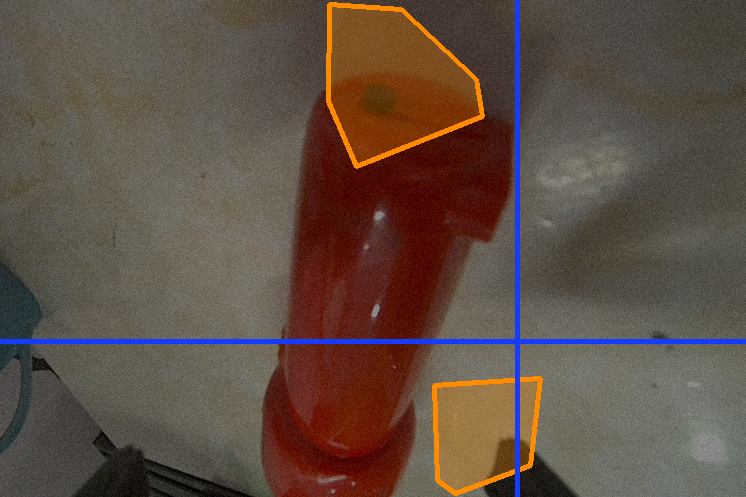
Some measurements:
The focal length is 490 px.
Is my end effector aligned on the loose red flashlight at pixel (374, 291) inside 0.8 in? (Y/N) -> N
